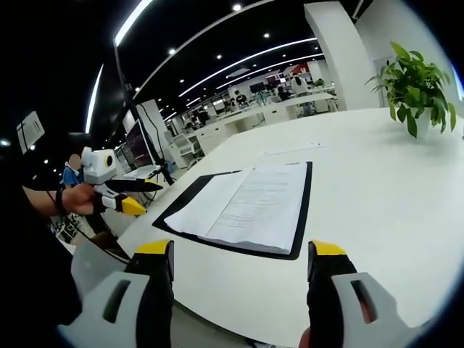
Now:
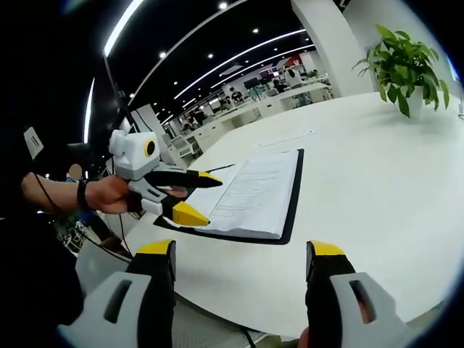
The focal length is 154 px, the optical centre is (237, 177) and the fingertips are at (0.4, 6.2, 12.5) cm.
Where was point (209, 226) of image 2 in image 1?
[215, 236]
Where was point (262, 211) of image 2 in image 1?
[271, 224]
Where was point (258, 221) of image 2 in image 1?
[267, 235]
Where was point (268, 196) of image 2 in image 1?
[277, 209]
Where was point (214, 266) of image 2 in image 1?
[219, 277]
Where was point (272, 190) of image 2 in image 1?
[281, 203]
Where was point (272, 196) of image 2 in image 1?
[281, 209]
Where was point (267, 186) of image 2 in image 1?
[276, 198]
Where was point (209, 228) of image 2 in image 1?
[214, 237]
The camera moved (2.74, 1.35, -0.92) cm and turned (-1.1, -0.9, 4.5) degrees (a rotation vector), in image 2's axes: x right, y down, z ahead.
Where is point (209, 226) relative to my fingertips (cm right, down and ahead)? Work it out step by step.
In image 1: (215, 236)
Lens distortion: small
With the camera's turn undone = (215, 236) rotated by (1.1, 0.9, -4.5) degrees = (222, 234)
Parallax in x = 222 − 209 = 13 px
Pixels from centre = 222 − 237 = -15 px
Depth = (focal length × move right − pixels from centre × move ahead) / parallax = (154 × 2.74 − (-15) × (-0.92)) / 13 = (421.96 − 13.8) / 13 = 408.16 / 13 = 31.4 cm
Right of the camera ≈ -5.9 cm
Down from the camera ≈ 10.4 cm
Offset = (right, down, depth) − fingertips = (-5.9, 10.4, 31.4) − (0.4, 6.2, 12.5) = (-6.3, 4.2, 18.9) cm
Between the fingers? no
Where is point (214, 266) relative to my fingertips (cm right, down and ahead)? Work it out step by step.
In image 1: (219, 277)
Lens distortion: too large to triangulate
Estimated depth ≈ 23.5 cm
Right of the camera ≈ -4.1 cm
Down from the camera ≈ 15.5 cm
Offset = (right, down, depth) − fingertips = (-4.1, 15.5, 23.5) − (0.4, 6.2, 12.5) = (-4.5, 9.3, 11.0) cm
Between the fingers? no
